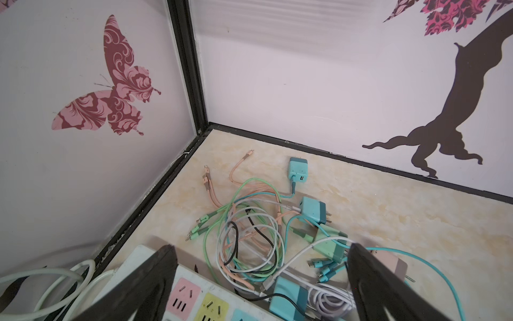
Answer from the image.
Q1. In a mirror-image copy of the picture, is the teal plug located at (279, 307) farther right than the pastel-socket power strip located at (191, 298)?
A1. no

Q2. Is nudging the pastel-socket power strip located at (191, 298) to the right in the camera frame the way to close the gap between it and the gripper?
A2. yes

